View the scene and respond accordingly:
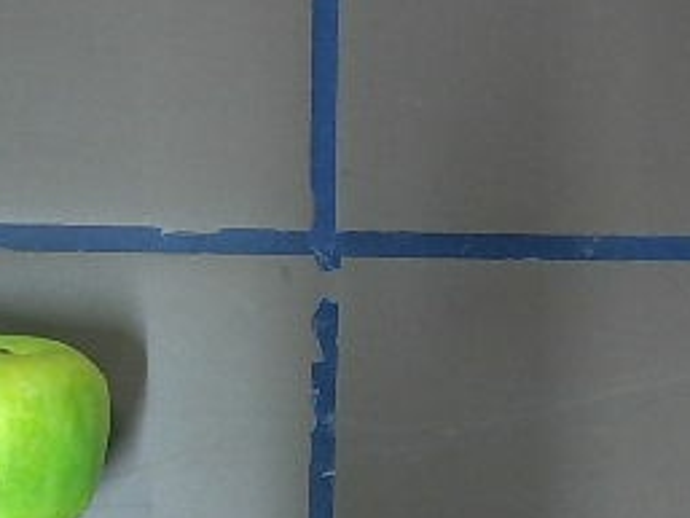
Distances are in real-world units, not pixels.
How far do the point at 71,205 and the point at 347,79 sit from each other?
0.380 ft

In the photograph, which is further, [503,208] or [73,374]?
[503,208]

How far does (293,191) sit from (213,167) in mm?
32

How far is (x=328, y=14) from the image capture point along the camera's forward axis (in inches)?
18.89

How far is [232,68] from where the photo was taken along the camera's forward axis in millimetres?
478

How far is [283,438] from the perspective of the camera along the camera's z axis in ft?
1.596

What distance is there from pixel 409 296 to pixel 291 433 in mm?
71

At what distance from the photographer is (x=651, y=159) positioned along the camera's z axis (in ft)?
1.607

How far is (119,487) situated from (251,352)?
0.074 m

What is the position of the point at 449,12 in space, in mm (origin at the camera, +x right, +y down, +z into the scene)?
(40, -93, 483)

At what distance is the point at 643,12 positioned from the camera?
48.7 cm

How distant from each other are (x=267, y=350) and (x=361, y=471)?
0.061 m

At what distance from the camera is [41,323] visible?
1.573 ft

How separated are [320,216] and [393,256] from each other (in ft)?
0.106

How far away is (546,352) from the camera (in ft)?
1.611

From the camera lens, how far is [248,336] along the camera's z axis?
1.587 ft

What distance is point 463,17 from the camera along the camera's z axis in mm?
483

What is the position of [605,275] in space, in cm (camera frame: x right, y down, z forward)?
(10.2, 0.7, 49.1)

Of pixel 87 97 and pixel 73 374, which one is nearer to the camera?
pixel 73 374

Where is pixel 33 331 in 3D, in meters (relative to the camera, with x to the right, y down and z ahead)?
(-0.120, 0.028, 0.480)
